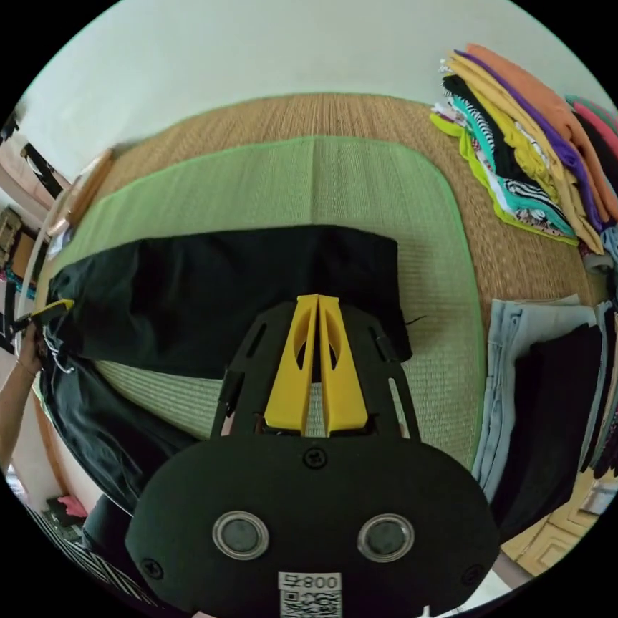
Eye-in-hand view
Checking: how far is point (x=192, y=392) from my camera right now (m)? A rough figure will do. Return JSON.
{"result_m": 0.24}
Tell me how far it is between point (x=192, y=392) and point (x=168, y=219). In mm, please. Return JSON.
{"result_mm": 314}
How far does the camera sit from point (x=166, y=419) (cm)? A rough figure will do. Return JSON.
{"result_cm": 23}
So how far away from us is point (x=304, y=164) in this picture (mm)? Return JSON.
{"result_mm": 304}
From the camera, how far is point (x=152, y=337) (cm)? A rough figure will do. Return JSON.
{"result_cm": 25}
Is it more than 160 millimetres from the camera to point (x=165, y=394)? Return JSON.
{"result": true}
